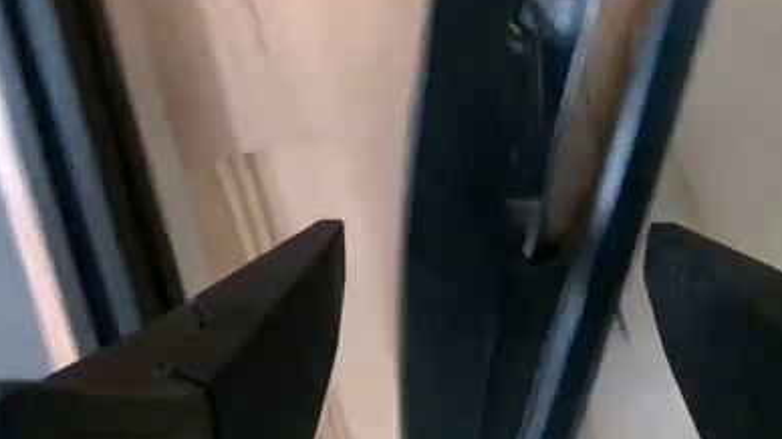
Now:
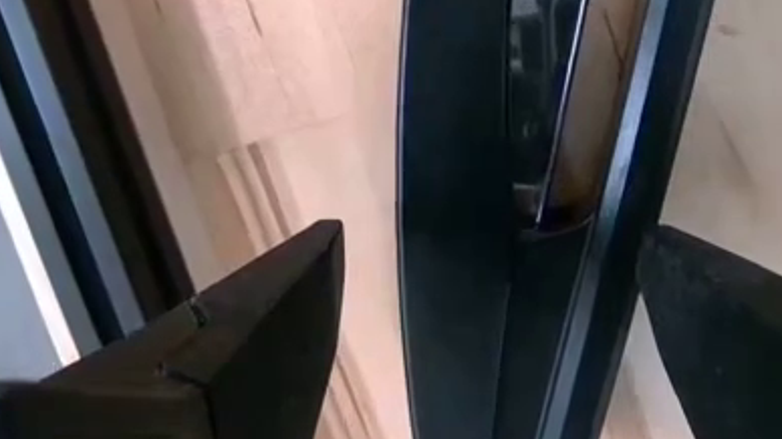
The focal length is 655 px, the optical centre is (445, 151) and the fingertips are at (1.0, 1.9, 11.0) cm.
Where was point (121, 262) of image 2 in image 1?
[122, 262]
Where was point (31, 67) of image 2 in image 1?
[50, 72]
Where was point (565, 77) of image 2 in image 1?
[554, 122]
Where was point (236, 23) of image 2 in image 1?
[244, 39]
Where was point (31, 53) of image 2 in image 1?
[52, 59]
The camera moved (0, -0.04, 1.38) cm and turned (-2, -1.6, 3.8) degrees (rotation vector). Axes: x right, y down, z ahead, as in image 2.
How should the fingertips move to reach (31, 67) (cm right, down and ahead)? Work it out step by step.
Match in image 1: (50, 72)
Lens distortion: small
With the camera's turn undone = (50, 72) rotated by (2, 1.6, -3.8) degrees = (68, 76)
Shift in x = 68 - 31 = 37 px
Pixels from centre = 68 - 445 = -377 px
Depth = (focal length · move right - pixels from centre · move ahead) / shift = (655 · 0 - (-377) · 1.38) / 37 = (0 - (-520.26)) / 37 = 520.26 / 37 = 14.1 cm
Right of the camera = (x - centre x) · depth / focal length = (31 - 445) · 14.1 / 655 = -8.9 cm
Down from the camera = (y - centre y) · depth / focal length = (67 - 151) · 14.1 / 655 = -1.8 cm
Offset = (right, down, depth) - fingertips = (-8.9, -1.8, 14.1) - (1.0, 1.9, 11.0) = (-9.9, -3.7, 3.1) cm
Between the fingers? no
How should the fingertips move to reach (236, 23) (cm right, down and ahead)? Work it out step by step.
Match in image 1: (244, 39)
Lens distortion: small
With the camera's turn undone = (244, 39) rotated by (2, 1.6, -3.8) degrees = (255, 29)
Shift in x = 255 - 236 = 19 px
Pixels from centre = 255 - 445 = -190 px
Depth = (focal length · move right - pixels from centre · move ahead) / shift = (655 · 0 - (-190) · 1.38) / 19 = (0 - (-262.2)) / 19 = 262.2 / 19 = 13.8 cm
Right of the camera = (x - centre x) · depth / focal length = (236 - 445) · 13.8 / 655 = -4.4 cm
Down from the camera = (y - centre y) · depth / focal length = (23 - 151) · 13.8 / 655 = -2.7 cm
Offset = (right, down, depth) - fingertips = (-4.4, -2.7, 13.8) - (1.0, 1.9, 11.0) = (-5.4, -4.6, 2.8) cm
Between the fingers? no
